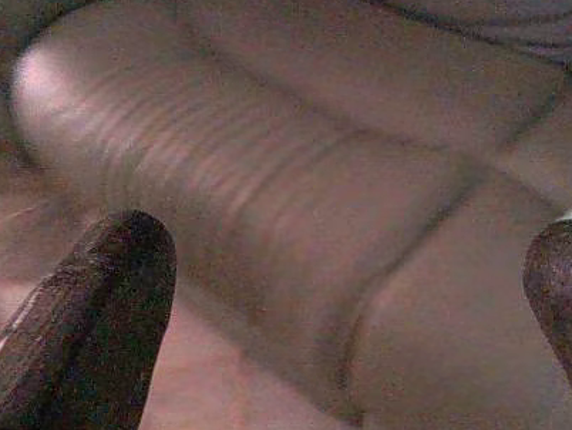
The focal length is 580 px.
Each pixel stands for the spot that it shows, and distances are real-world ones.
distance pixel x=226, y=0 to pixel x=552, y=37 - 0.470 m.
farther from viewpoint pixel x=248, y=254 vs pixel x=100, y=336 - Pixel x=248, y=254.
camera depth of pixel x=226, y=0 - 0.839 m.
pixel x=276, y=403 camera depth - 0.868 m.
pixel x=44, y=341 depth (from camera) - 0.064 m.
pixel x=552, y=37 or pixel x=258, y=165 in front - Pixel x=258, y=165.
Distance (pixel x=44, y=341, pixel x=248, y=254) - 0.484 m.
